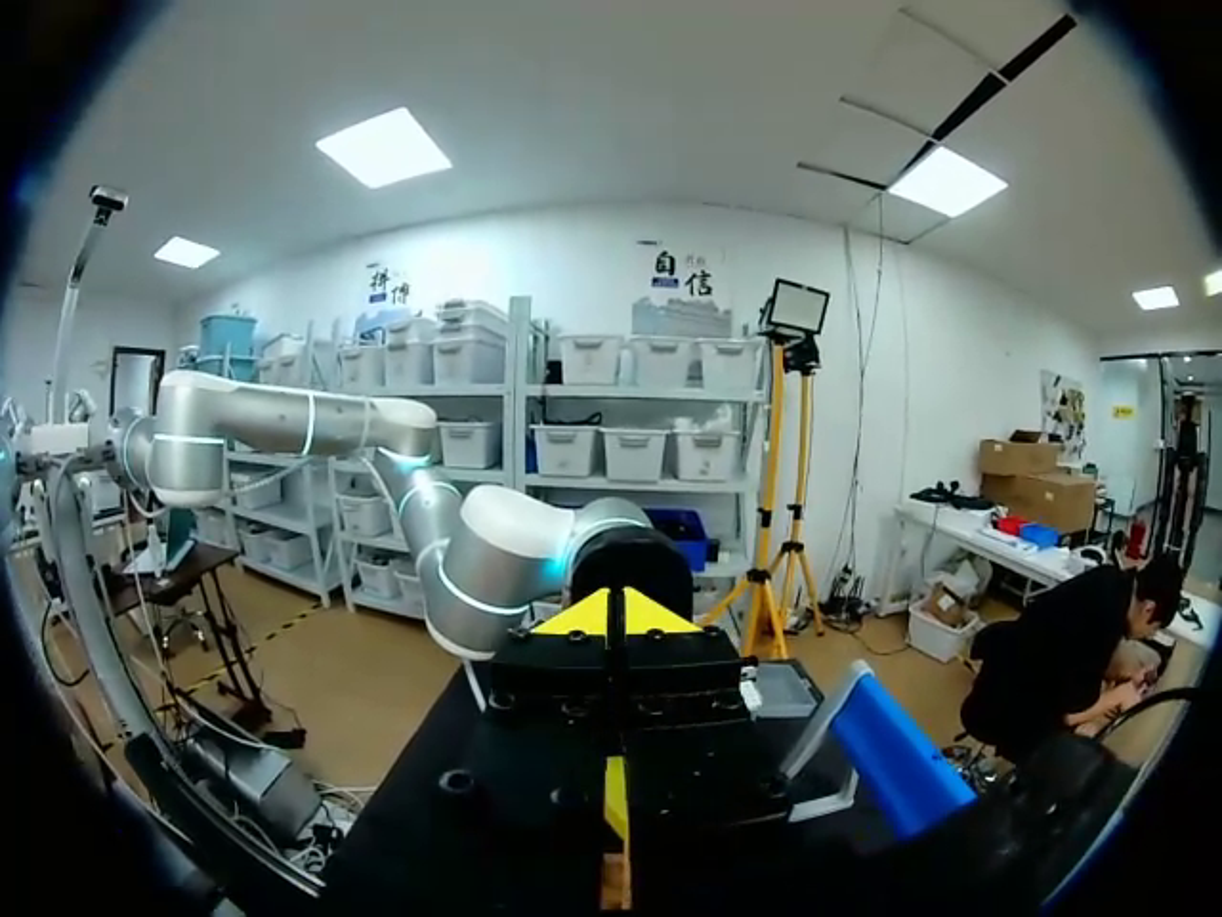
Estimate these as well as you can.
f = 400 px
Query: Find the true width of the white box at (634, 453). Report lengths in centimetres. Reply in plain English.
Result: The true width of the white box at (634, 453) is 24.8 cm.
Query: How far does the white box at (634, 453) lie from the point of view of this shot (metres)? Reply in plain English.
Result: Looking through the camera, the white box at (634, 453) is about 1.740 m away.
